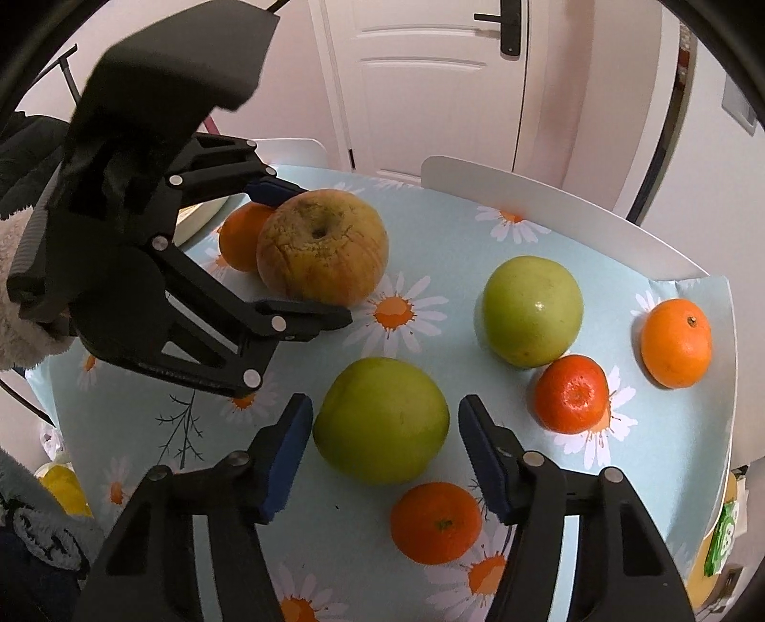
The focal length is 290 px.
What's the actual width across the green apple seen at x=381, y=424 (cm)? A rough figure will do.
5 centimeters

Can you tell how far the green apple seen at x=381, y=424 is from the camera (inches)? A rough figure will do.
4 inches

